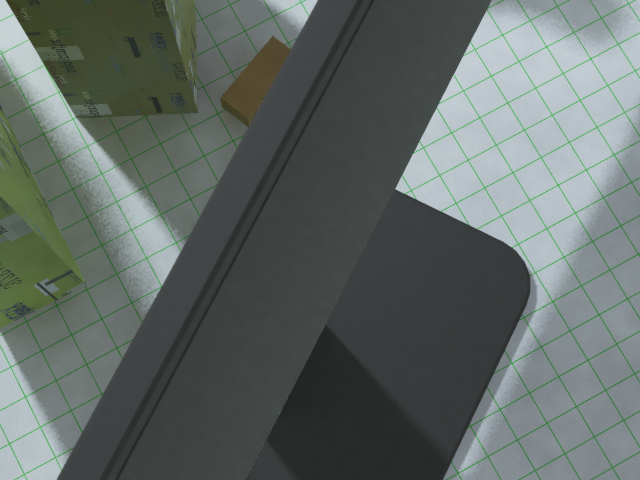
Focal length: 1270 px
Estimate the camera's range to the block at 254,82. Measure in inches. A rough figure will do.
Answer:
27 in
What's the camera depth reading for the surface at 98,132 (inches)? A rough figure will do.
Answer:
27 in
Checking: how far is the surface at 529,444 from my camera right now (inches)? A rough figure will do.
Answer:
26 in
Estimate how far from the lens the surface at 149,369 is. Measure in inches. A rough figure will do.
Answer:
9 in
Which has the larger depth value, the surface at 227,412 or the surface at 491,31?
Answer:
the surface at 491,31
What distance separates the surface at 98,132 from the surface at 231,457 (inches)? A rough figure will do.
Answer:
13 in
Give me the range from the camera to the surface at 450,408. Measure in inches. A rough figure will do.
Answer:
26 in
